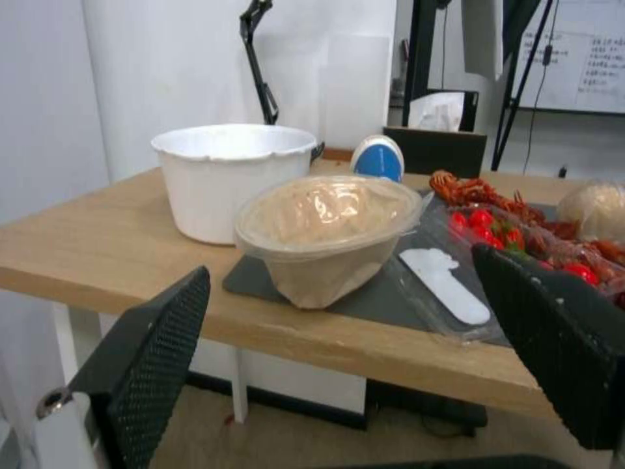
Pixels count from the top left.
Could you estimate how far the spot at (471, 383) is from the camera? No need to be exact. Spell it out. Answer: Two hundred forty millimetres
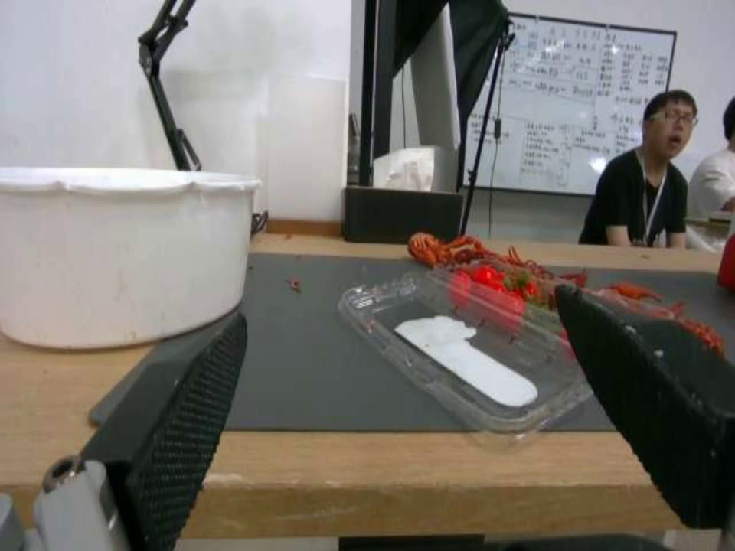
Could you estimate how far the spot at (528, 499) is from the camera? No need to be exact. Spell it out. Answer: One hundred sixty-nine millimetres
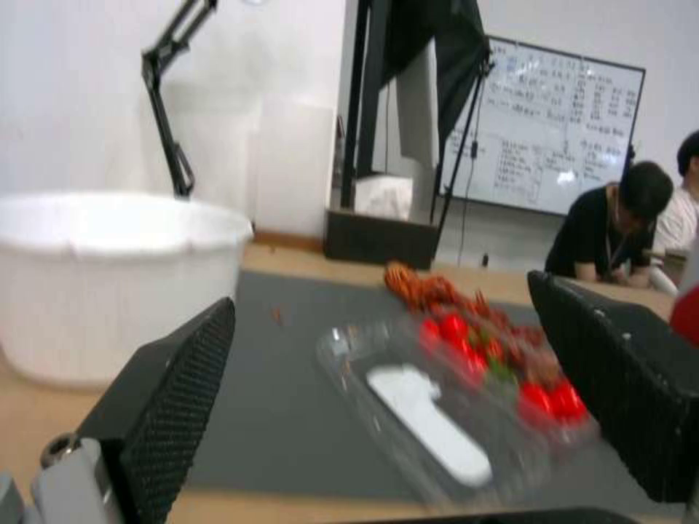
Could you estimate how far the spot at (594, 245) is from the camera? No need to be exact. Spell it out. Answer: One thousand seven hundred seventy-eight millimetres
